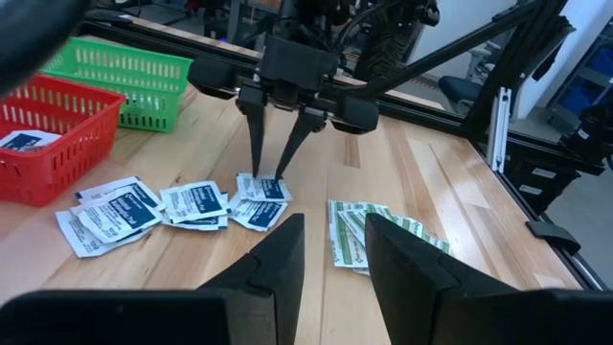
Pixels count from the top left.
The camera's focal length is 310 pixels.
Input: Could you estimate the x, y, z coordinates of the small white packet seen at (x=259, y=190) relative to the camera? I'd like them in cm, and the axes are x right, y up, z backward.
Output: (-4.9, -1.4, -30.7)
